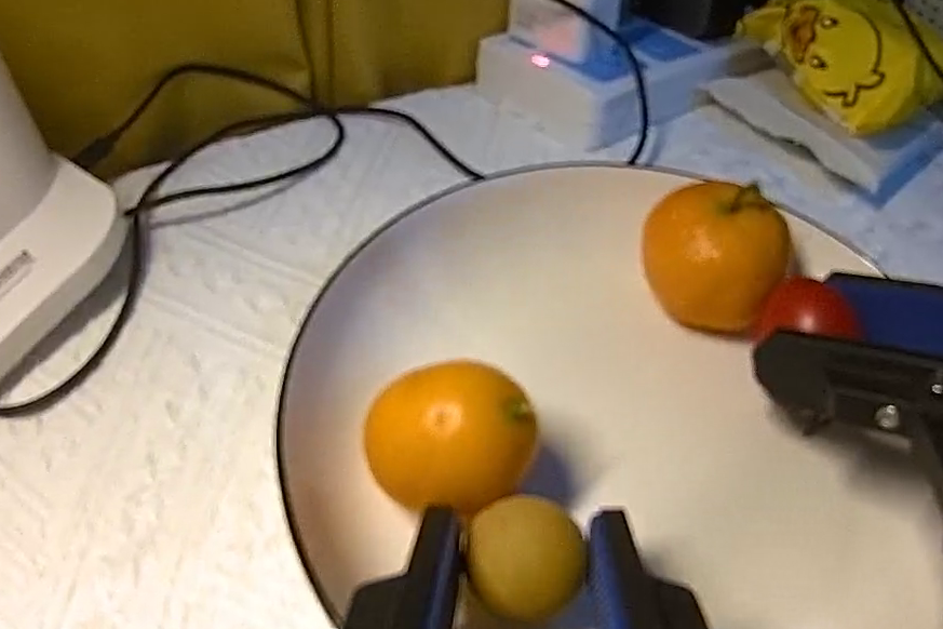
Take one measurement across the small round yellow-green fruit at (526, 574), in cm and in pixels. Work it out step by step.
Actual span ≈ 2.3 cm
Edge pixels: (526, 496), (526, 623)
Span in the image = 623 - 496 = 127 px
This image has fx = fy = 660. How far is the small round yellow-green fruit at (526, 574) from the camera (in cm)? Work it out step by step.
Distance = focal length × actual span / span in the image = 660 × 2.3 / 127 = 12.0 cm
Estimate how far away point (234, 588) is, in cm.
13.1
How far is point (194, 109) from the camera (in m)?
0.237
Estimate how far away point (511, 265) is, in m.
0.186
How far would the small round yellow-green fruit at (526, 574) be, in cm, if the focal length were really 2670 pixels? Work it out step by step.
Distance = focal length × actual span / span in the image = 2670 × 2.3 / 127 = 48.4 cm
